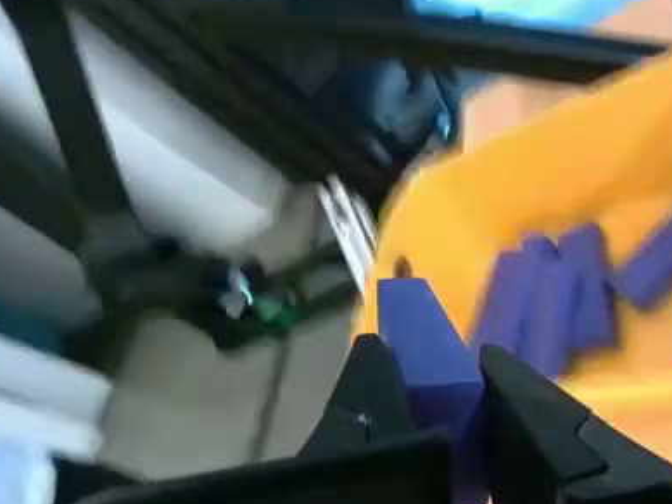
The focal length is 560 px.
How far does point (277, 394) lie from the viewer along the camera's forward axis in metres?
2.158

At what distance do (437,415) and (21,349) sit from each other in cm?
354.2

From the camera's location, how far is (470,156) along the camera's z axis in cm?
31.2

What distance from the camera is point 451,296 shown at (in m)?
0.345

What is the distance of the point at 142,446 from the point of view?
9.202 ft

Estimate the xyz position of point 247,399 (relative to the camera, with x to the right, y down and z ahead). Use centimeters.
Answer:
(-33.8, 58.9, 229.9)

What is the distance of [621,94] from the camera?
250 mm

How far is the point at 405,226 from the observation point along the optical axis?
335 mm

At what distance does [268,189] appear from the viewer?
3.132 m

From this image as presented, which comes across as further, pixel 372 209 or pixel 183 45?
pixel 372 209

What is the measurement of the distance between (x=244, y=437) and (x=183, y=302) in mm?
1789

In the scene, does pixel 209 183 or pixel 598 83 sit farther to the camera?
pixel 209 183

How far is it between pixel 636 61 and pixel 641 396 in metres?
0.156

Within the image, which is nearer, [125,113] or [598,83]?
[598,83]

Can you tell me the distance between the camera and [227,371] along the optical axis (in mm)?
2555

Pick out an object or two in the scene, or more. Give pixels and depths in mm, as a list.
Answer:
- blue-purple block [424,366]: 95 mm

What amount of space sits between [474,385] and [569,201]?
0.252 m

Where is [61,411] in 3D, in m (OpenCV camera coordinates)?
(-1.472, 0.877, 3.307)
